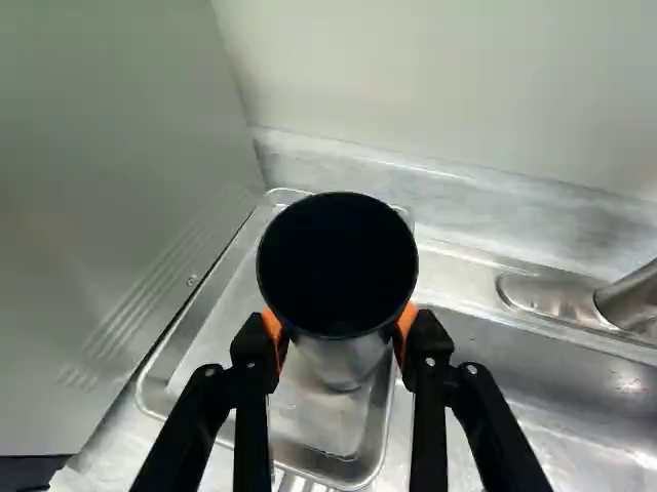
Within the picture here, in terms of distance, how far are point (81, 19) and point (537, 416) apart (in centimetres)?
47.7

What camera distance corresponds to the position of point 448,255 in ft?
1.153

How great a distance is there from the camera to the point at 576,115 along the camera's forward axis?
0.795 feet

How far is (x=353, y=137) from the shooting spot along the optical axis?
33.8 cm

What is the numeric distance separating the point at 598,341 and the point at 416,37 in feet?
1.283

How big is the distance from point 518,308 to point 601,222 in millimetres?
145

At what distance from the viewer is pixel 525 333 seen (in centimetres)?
29.2

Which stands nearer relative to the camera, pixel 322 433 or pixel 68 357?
pixel 68 357

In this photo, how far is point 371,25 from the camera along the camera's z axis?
24.1 cm

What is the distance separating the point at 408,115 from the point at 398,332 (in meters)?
0.268

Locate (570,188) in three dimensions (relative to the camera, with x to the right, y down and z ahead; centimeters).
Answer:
(28.3, -8.3, 29.2)

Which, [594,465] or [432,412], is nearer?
[432,412]

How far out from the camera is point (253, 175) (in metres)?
0.339

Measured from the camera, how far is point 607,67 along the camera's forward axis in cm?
20.6

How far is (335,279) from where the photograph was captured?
0.564 feet

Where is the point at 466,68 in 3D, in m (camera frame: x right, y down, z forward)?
(0.130, -0.190, 0.243)

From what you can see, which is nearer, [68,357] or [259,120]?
[68,357]
